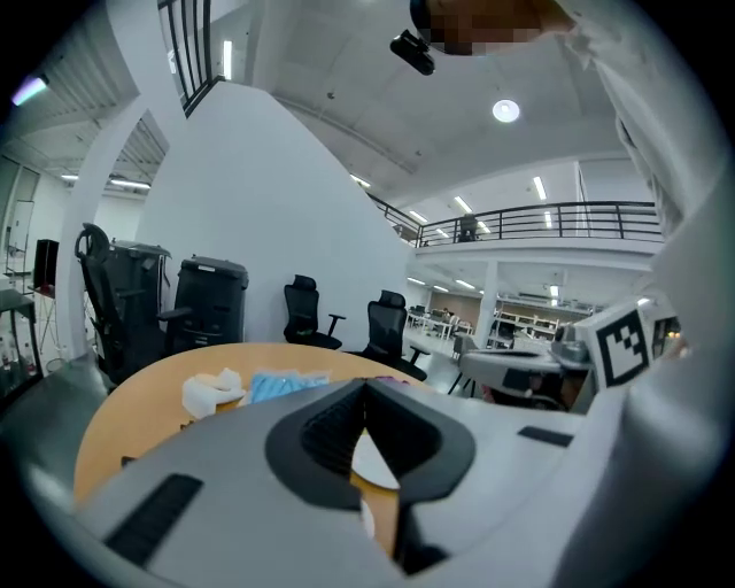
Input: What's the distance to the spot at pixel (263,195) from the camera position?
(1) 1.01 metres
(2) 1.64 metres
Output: (2) 1.64 metres
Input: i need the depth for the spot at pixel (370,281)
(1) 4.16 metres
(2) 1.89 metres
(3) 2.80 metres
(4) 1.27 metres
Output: (3) 2.80 metres
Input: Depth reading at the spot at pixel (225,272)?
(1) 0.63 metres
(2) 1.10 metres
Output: (2) 1.10 metres
